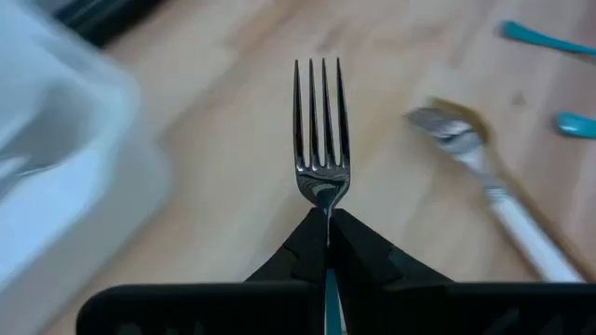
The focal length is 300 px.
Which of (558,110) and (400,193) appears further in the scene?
(558,110)

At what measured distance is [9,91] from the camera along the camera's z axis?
0.194 metres

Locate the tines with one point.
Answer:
(327, 113)

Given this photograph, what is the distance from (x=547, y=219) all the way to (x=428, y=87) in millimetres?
122

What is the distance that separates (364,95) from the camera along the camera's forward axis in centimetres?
23.1

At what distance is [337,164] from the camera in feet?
0.397

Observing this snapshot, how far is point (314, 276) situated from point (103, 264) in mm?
164

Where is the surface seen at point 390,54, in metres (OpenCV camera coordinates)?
(0.074, -0.096, 0.249)

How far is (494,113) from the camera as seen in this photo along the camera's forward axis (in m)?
0.228

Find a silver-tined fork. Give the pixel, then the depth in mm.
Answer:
(323, 182), 115 mm

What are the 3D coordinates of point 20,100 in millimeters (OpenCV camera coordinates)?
(-188, -46, 199)

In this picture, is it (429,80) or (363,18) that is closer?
(429,80)

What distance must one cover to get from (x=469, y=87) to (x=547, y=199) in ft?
0.321

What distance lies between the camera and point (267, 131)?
215 mm

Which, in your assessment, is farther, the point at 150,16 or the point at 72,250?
the point at 150,16

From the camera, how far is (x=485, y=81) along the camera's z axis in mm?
240

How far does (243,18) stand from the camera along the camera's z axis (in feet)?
0.852

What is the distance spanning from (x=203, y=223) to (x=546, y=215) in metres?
0.221

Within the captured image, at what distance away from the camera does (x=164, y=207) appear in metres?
0.189
